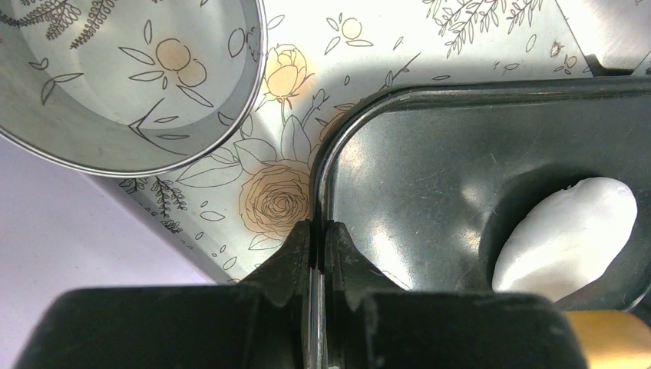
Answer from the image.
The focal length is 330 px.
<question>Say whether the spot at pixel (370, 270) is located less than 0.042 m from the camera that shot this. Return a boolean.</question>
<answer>false</answer>
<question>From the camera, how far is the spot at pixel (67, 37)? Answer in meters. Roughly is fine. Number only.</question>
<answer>0.10</answer>
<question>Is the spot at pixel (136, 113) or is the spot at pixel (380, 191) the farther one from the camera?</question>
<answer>spot at pixel (380, 191)</answer>
